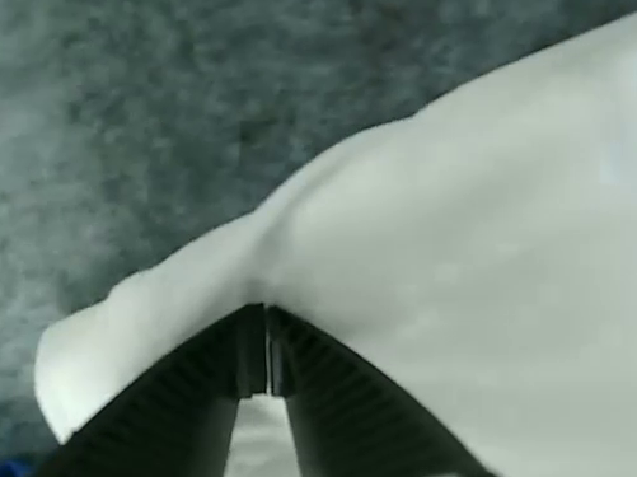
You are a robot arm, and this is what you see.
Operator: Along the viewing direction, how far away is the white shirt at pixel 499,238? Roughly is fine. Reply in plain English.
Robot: Somewhere near 11 centimetres.
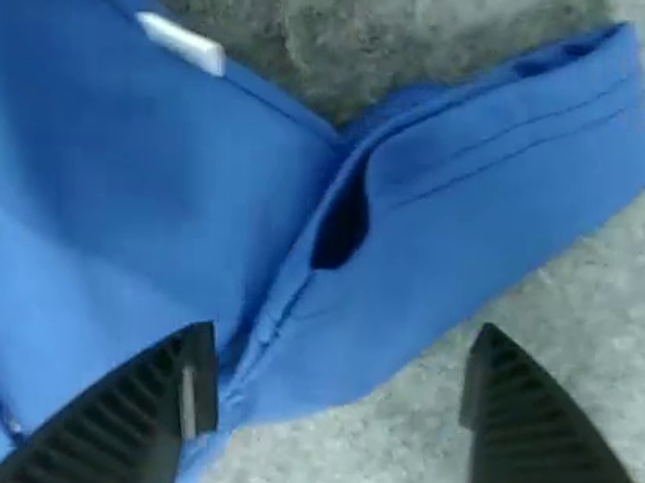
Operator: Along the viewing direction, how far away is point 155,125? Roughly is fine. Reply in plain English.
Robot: Somewhere near 16 centimetres.
